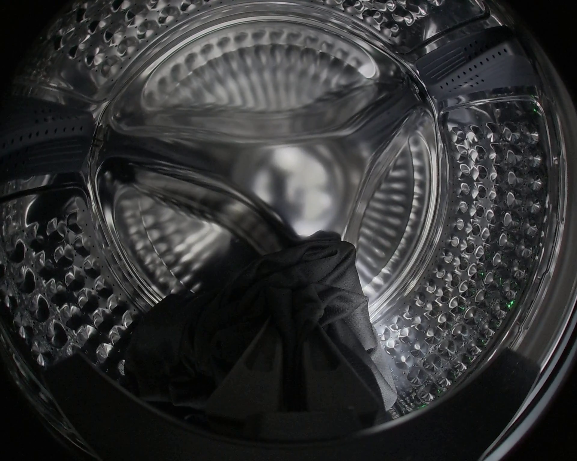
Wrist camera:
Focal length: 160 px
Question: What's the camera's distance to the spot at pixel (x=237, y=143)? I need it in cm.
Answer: Approximately 11.8 centimetres.

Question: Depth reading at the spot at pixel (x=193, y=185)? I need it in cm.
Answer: Approximately 12.3 centimetres.

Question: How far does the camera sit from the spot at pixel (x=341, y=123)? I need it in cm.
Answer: Approximately 12.5 centimetres.

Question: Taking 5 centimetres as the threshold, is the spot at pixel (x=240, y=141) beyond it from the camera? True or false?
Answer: True.

